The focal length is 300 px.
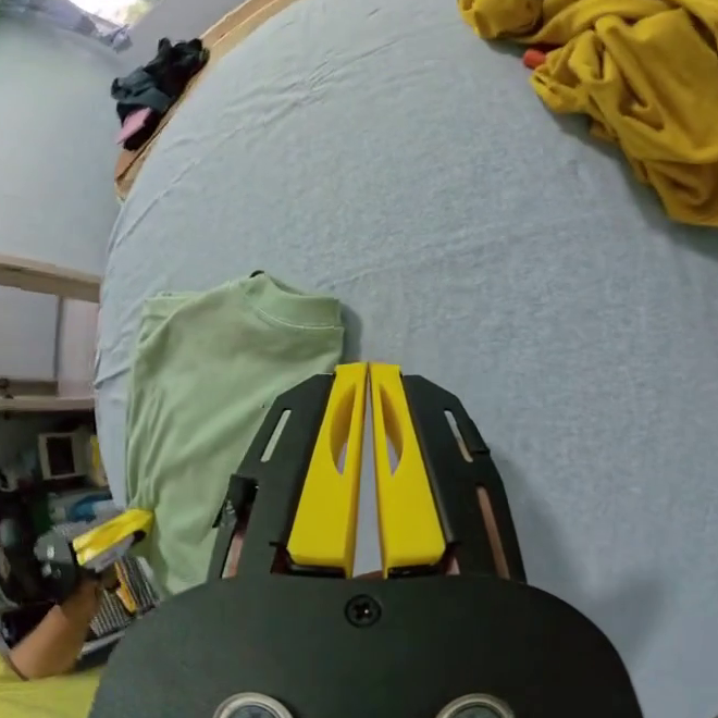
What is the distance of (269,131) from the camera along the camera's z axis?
0.32m

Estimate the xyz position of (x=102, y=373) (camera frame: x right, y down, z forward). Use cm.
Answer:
(-51.9, 1.9, 48.8)

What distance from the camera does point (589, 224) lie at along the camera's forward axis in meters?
0.17

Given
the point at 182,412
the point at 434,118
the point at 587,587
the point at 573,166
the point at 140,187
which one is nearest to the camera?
the point at 587,587

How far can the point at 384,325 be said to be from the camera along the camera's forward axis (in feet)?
0.74

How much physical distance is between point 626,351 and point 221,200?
44.2 cm

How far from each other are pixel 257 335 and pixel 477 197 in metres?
0.22

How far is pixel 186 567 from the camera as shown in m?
0.32

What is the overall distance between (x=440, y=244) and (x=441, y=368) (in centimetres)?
9.2

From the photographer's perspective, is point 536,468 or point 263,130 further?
point 263,130

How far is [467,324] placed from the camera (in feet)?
0.65

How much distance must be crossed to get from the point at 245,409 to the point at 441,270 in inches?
8.18

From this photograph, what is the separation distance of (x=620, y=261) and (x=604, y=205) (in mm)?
46

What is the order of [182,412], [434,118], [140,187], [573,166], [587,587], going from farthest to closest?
[140,187], [182,412], [434,118], [573,166], [587,587]

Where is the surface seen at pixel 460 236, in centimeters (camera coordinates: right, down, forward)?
(7.4, -9.1, 20.7)

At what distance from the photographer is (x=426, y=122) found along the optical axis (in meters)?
0.23

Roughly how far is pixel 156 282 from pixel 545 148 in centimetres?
49.5

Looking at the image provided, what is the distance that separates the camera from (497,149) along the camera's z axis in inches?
7.84

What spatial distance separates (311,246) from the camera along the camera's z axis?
265mm

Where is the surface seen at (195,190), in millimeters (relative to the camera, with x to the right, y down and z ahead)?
(-243, -253, 380)

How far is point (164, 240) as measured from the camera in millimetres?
399

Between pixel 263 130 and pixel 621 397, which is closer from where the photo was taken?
pixel 621 397
